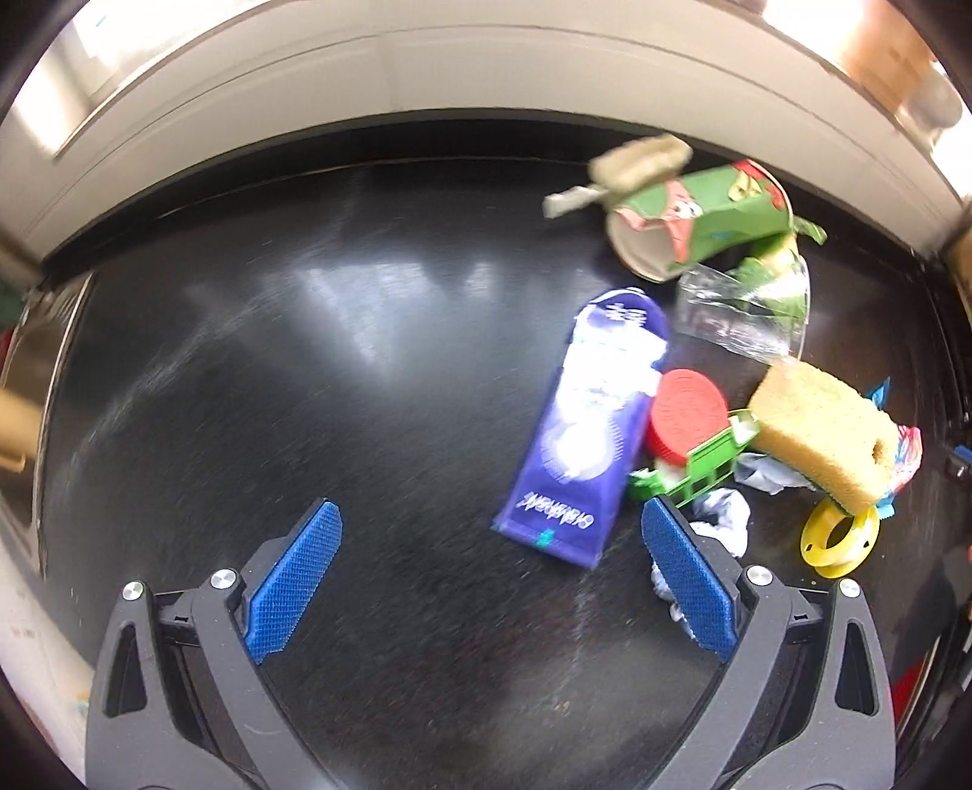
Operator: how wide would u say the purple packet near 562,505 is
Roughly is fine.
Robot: ~2 inches.
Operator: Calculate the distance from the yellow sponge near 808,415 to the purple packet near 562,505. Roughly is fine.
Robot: ~6 inches.
